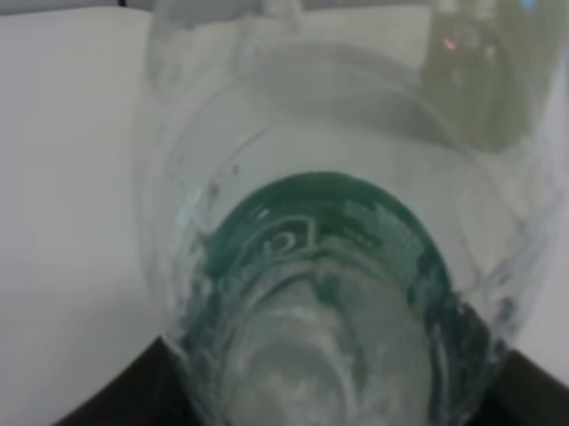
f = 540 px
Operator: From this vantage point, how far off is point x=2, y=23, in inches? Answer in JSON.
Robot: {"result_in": 11.9}
